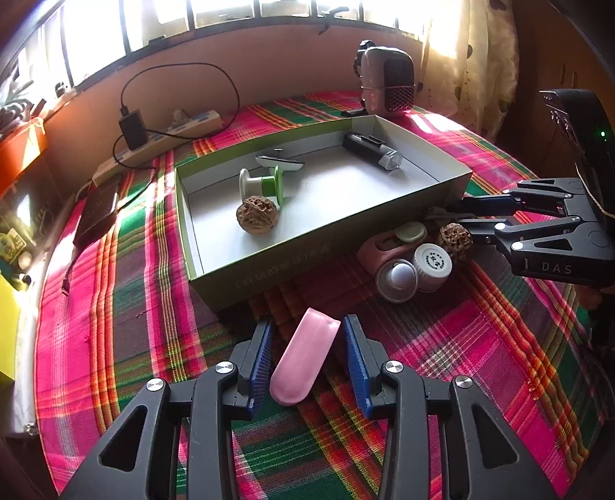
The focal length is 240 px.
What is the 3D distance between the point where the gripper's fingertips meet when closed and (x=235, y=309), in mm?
44

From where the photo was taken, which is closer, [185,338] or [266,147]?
[185,338]

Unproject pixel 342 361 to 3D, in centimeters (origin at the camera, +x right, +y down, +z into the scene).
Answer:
(1.9, 5.3, 11.7)

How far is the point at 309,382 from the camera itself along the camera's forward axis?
9.2 centimetres

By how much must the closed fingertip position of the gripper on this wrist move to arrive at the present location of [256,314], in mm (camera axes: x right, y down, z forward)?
(-30, -3, 5)

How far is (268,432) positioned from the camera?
0.310 ft

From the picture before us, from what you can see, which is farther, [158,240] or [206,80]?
[206,80]

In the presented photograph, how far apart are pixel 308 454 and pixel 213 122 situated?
1.436 feet

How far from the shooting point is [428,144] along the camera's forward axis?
0.20 meters

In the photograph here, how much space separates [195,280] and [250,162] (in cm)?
16.1

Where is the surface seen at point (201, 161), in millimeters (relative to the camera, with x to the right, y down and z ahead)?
(-102, -96, 197)

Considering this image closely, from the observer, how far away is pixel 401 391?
0.07 m

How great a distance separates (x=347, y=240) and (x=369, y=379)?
9.0 cm

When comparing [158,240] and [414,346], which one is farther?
[158,240]

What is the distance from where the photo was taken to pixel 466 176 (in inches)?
6.60

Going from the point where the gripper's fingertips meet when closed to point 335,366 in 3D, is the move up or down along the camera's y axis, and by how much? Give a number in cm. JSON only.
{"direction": "down", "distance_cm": 2.0}

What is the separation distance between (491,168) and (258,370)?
14.55 inches

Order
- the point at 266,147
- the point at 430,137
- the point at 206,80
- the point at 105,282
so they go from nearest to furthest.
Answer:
the point at 105,282, the point at 266,147, the point at 430,137, the point at 206,80

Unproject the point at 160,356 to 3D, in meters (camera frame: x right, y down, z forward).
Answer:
(-0.092, 0.059, 0.119)

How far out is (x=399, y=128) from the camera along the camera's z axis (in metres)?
0.22

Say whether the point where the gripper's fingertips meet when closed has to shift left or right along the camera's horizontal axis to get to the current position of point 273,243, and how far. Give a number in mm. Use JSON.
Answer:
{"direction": "left", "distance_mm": 24}

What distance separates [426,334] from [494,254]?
10.6 cm

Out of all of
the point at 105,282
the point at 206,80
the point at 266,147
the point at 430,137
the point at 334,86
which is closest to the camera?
the point at 105,282

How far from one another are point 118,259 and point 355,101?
1.688 feet

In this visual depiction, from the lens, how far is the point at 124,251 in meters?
0.18

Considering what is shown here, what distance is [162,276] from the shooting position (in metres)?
0.15

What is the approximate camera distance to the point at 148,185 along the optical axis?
249 mm
